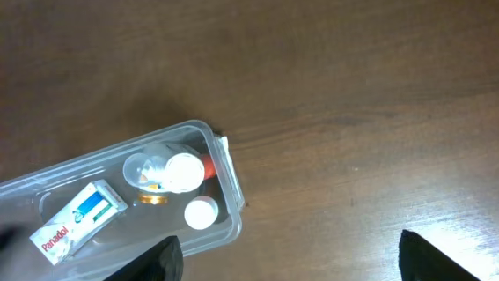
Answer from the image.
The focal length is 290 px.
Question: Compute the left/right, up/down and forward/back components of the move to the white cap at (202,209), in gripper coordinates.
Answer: 75 millimeters to the left, then 99 millimeters down, then 155 millimeters forward

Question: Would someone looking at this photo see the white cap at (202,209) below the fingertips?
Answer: no

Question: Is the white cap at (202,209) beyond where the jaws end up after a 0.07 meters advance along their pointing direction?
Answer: yes

